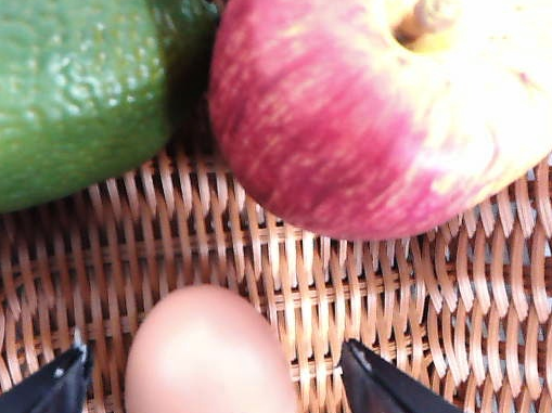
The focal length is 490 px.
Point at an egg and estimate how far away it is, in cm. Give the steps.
Pixel: (210, 392)
Edges: (125, 391), (295, 391)
Size in the image = 295 - 125 = 170 px
True size ≈ 4.2 cm
Depth = focal length × true size / size in the image = 490 × 4.2 / 170 = 12.1 cm
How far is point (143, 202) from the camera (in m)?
0.15
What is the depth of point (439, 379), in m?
0.15
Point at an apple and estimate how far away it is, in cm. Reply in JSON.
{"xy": [382, 103], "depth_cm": 7.6}
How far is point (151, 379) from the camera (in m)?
0.11
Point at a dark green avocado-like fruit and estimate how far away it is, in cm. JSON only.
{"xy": [15, 92], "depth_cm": 9.1}
